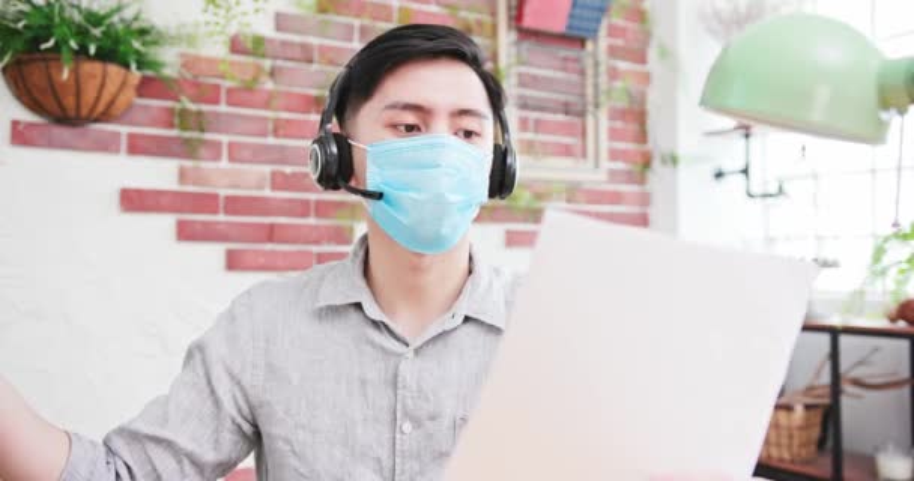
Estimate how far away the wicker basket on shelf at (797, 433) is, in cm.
244.1
